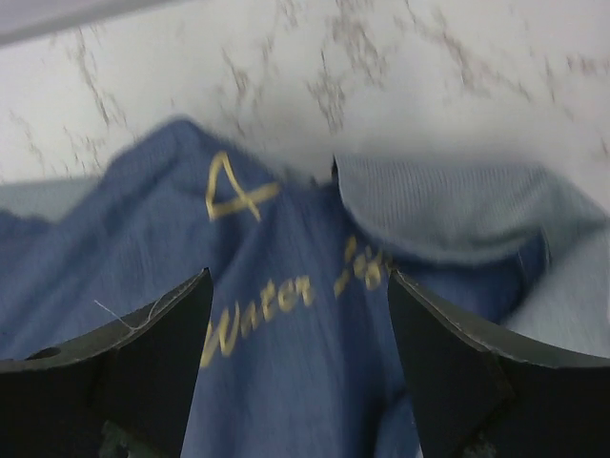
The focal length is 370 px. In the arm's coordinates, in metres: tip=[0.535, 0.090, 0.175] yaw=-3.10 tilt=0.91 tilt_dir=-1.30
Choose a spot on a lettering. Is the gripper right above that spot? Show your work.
Lettering: pixel (287, 297)
Going straight down, the gripper lands at: (333, 266)
Gap right in the image: about -0.027 m
Gap up in the image: about -0.018 m
Image right, in the arm's axes = (cos(yaw), sin(yaw)) = (cos(-3.10), sin(-3.10)) = (-0.999, -0.042)
Image up, in the arm's axes = (-sin(yaw), cos(yaw)) = (0.042, -0.999)
Move = gap right * image right + gap up * image up = -0.027 * (-0.999, -0.042) + (-0.018) * (0.042, -0.999) = (0.026, 0.019) m
New position = tip + move = (0.535, 0.090) + (0.026, 0.019) = (0.561, 0.109) m
Distance to move = sqrt(0.026^2 + 0.019^2) = 0.032 m
Lined up (within 0.02 m)? 0.032 >= 0.02, so no
